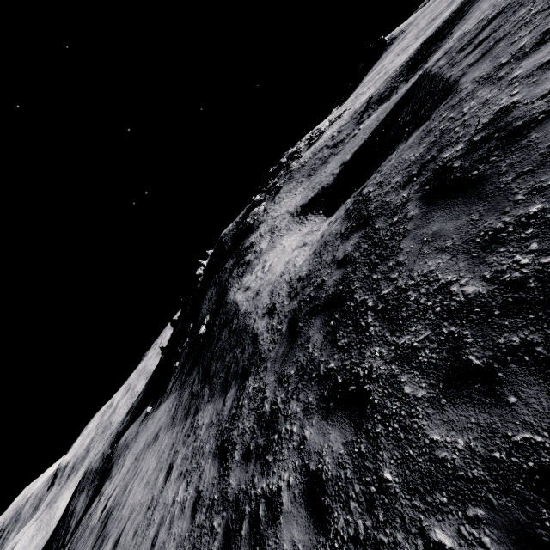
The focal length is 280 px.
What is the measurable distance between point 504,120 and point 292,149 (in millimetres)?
34515

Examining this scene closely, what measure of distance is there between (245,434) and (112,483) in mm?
18696

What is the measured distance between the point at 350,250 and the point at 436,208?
7.39 ft

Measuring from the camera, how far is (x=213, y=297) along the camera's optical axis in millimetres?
26297

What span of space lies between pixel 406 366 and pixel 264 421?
10.6 ft

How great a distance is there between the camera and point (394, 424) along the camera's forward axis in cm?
251

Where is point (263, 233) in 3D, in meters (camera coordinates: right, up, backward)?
(-0.99, 3.57, -23.58)

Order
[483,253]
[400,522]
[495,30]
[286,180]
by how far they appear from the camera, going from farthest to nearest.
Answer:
[286,180]
[495,30]
[483,253]
[400,522]

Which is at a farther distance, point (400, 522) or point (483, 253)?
point (483, 253)

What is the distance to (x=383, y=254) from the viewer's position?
446 cm

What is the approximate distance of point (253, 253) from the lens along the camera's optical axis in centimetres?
2172

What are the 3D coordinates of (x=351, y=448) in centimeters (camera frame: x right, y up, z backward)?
(78, -178, -283)

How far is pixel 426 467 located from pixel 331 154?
23.5 meters

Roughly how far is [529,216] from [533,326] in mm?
1110

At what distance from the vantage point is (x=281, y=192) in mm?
28891

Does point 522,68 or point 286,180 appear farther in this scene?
point 286,180

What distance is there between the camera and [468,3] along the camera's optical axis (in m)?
14.1

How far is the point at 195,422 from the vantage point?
970 centimetres

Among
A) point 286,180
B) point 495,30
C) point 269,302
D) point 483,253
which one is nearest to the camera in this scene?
point 483,253

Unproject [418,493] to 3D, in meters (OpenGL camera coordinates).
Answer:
(1.04, -1.60, -2.01)

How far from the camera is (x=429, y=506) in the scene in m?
1.90

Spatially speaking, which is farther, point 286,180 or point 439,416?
point 286,180

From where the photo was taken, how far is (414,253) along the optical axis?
3.70 meters
